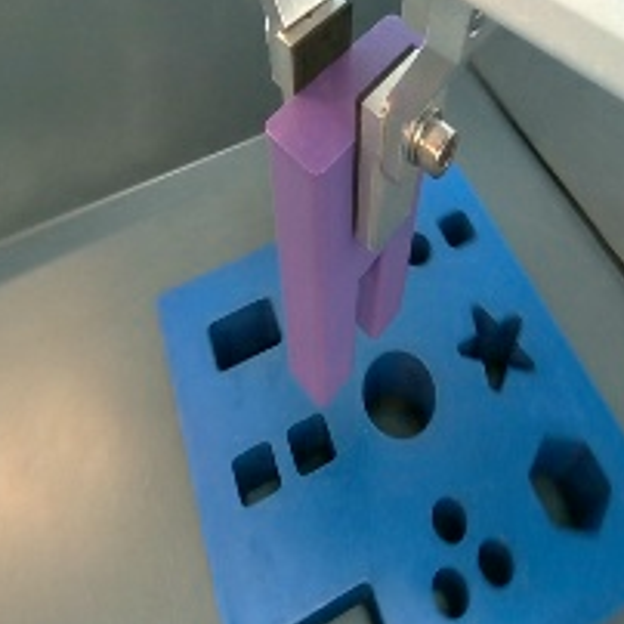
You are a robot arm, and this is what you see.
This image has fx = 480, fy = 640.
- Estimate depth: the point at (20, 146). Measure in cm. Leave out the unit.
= 37.8
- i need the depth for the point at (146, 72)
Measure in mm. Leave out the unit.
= 386
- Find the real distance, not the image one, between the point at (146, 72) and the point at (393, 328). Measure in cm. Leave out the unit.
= 25.5
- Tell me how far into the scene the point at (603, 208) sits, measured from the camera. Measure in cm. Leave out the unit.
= 37.5
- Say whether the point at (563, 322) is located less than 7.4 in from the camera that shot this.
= No.
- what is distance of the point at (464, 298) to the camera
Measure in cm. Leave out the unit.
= 30.5
